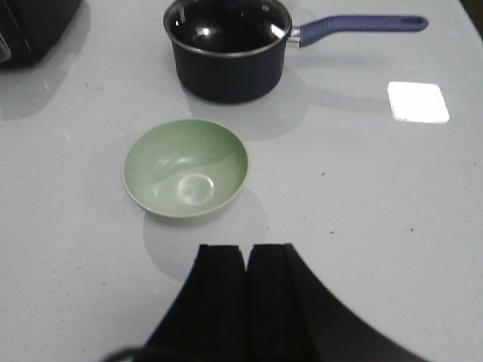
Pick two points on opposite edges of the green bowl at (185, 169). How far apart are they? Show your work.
Actual size: about 13.5 cm
Opposite edges: (123, 168), (247, 168)
Size in pixels = 247 - 123 = 124 px
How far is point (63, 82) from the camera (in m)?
0.554
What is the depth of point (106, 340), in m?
0.343
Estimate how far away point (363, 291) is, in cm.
37.2
